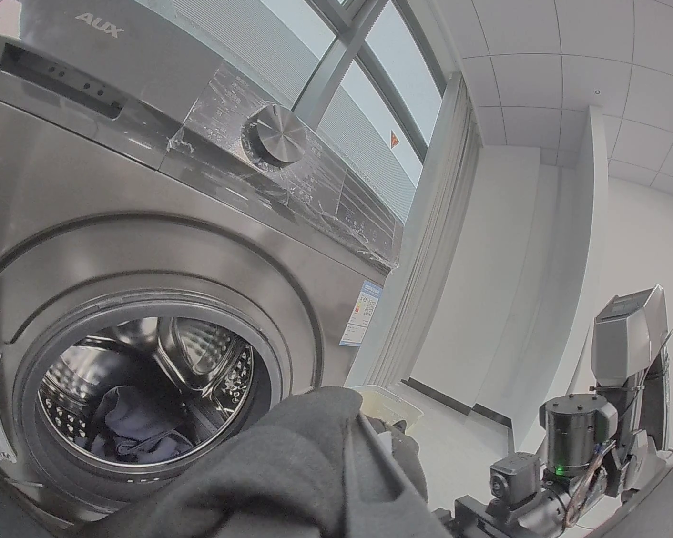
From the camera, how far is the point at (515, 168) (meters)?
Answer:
Somewhere near 2.269 m.
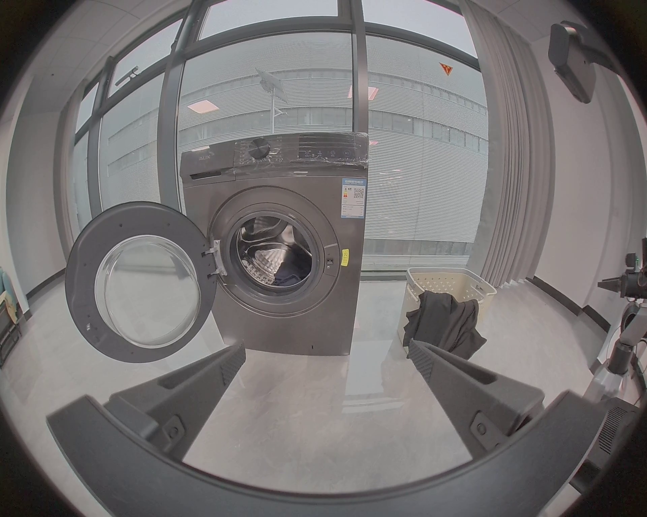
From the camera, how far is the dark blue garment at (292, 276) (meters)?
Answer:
Somewhere near 0.703 m.
